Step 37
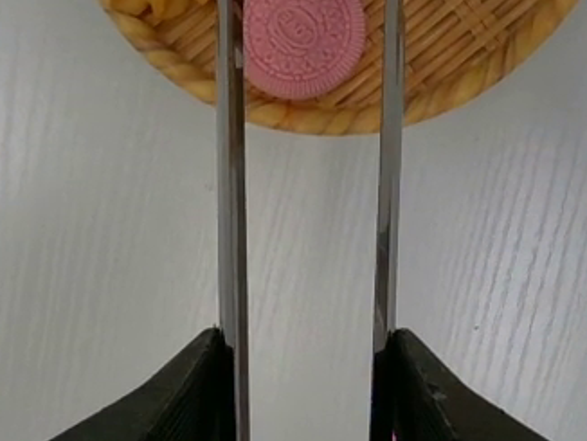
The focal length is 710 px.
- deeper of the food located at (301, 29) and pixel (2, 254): pixel (2, 254)
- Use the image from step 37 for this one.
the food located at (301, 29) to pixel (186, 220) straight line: 8.2 centimetres
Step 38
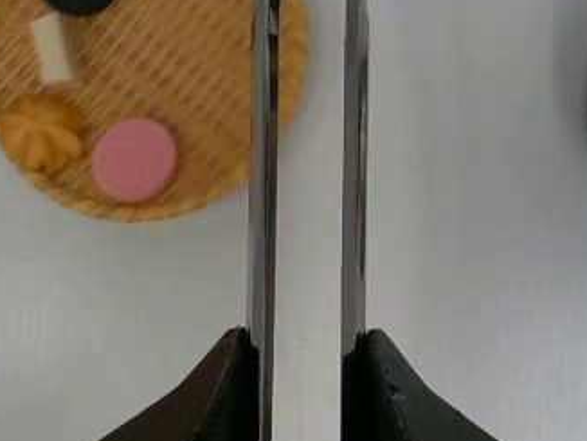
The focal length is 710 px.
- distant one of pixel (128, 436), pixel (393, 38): pixel (393, 38)
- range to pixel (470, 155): 35.4 centimetres
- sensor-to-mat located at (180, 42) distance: 37.5 centimetres
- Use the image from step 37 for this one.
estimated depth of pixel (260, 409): 27.5 centimetres
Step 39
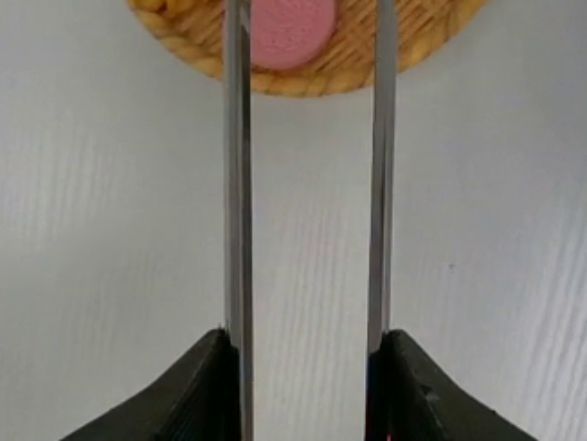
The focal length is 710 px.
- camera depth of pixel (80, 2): 31.9 centimetres
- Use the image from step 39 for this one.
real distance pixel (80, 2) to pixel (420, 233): 18.2 centimetres
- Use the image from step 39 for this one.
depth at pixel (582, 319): 29.1 centimetres
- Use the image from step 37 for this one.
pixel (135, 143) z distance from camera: 26.0 centimetres
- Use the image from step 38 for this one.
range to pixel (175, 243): 37.6 centimetres
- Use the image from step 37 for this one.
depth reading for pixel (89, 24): 25.3 centimetres
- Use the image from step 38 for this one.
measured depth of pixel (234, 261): 37.0 centimetres
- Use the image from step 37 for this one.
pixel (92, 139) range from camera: 26.1 centimetres
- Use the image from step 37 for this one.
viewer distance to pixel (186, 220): 26.3 centimetres
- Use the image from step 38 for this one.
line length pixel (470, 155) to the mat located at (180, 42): 16.2 centimetres
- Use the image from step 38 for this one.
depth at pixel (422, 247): 35.5 centimetres
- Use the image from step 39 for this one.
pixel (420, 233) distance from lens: 30.0 centimetres
